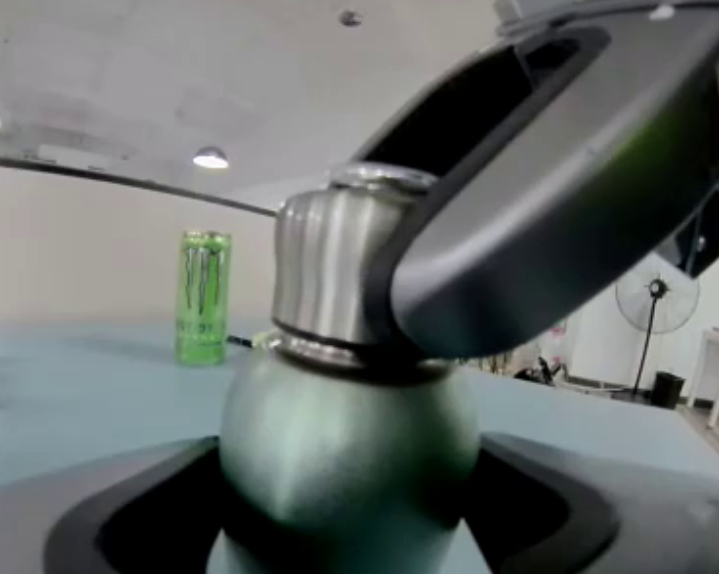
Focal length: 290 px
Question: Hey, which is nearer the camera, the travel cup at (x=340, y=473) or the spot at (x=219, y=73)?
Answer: the travel cup at (x=340, y=473)

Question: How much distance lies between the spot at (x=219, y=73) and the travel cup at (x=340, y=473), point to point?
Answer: approximately 4.480 m

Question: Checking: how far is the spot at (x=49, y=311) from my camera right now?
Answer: approximately 0.334 m

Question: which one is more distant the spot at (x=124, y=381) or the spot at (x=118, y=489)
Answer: the spot at (x=124, y=381)

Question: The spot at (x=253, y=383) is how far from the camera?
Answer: approximately 0.079 m

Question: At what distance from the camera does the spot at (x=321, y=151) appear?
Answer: approximately 4.130 m

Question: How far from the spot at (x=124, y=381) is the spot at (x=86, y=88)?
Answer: approximately 5.344 m

